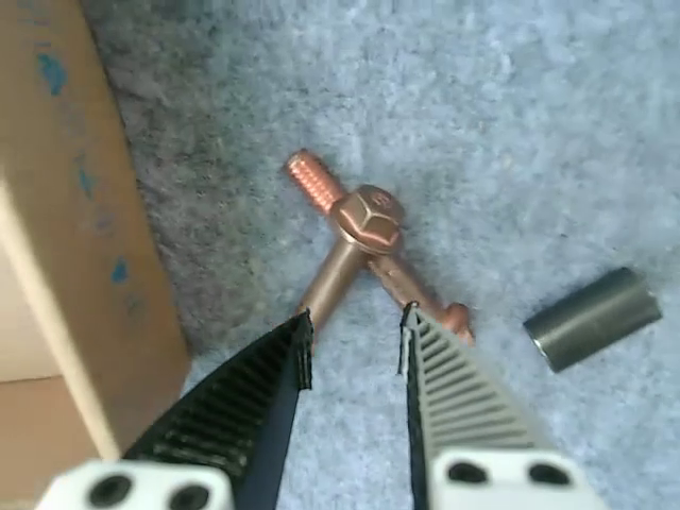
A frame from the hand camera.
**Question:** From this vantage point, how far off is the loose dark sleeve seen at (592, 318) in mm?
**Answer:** About 139 mm from the camera.

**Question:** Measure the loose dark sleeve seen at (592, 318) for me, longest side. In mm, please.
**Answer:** Maybe 34 mm.

